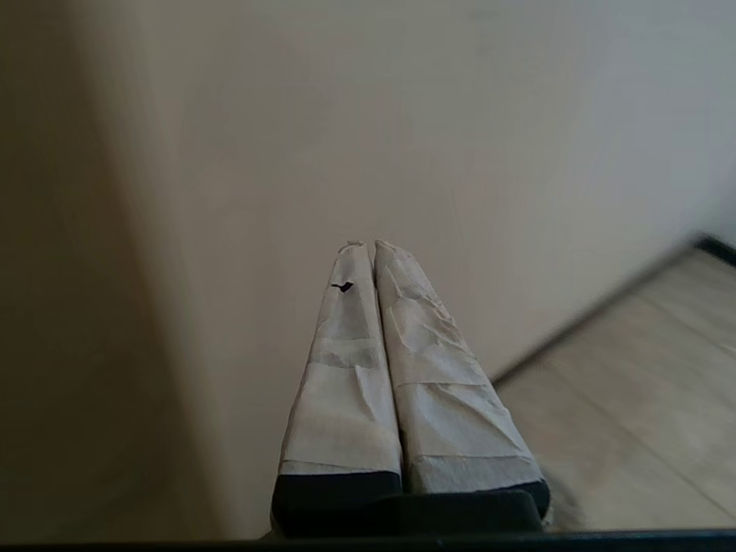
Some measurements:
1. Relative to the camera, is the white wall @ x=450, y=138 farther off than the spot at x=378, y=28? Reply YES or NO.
YES
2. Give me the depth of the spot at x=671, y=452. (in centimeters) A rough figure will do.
Its depth is about 105 centimeters.
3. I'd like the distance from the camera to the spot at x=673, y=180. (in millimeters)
Estimated at 1093 millimeters.
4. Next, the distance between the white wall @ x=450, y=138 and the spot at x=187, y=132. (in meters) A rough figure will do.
That's roughly 0.27 meters.
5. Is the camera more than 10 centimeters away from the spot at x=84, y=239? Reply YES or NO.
YES
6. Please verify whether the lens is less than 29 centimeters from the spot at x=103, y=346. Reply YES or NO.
NO
